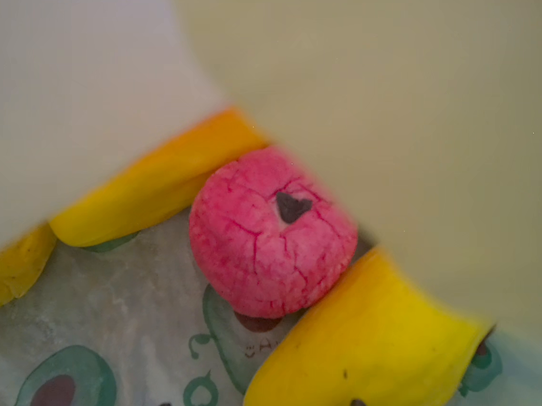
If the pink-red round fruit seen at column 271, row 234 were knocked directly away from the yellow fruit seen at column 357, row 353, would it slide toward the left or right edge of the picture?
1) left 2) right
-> 1) left
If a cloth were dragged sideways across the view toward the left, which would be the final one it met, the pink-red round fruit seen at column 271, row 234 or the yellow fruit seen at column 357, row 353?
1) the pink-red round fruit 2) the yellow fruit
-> 1) the pink-red round fruit
